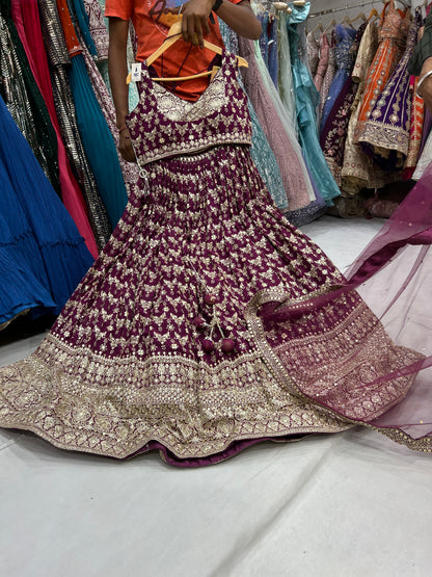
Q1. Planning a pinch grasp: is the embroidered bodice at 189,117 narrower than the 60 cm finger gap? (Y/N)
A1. Y

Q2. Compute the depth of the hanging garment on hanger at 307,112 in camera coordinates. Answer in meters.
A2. The camera is 4.751 m from the hanging garment on hanger at 307,112.

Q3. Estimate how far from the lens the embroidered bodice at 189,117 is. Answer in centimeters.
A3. Depth: 281.1 cm.

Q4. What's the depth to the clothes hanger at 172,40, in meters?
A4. Looks like 2.772 m.

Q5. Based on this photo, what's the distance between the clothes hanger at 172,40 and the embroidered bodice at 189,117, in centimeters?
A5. Roughly 27.8 cm in a straight line.

